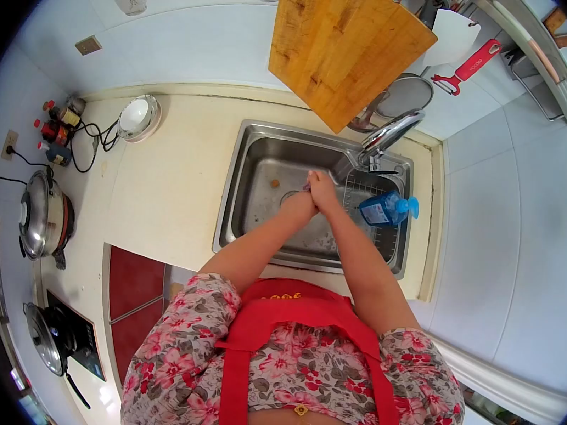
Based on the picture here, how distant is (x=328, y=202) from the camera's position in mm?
472

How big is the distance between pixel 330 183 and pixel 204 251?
409 millimetres

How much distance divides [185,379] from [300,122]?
72.5 centimetres

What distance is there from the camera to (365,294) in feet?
1.138

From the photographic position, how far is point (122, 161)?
0.627 m

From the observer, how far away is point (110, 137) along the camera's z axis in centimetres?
60.2

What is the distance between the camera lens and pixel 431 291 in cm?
58.1

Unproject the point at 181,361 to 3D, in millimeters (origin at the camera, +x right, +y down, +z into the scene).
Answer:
(-107, 150, 165)

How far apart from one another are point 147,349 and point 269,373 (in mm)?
134

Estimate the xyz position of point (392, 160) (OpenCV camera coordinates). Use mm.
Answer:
(384, -187, 690)

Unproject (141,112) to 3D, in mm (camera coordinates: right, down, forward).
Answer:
(-512, -354, 597)

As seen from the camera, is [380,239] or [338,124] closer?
[338,124]

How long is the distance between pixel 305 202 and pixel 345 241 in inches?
5.02

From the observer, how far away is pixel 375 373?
17.3cm

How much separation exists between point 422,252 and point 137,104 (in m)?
1.157

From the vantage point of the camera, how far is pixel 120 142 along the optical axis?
24.61 inches

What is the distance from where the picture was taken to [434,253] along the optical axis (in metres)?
0.611

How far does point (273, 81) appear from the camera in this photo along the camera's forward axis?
60.0 cm

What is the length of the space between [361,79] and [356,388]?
404mm

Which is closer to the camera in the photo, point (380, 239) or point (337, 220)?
point (337, 220)
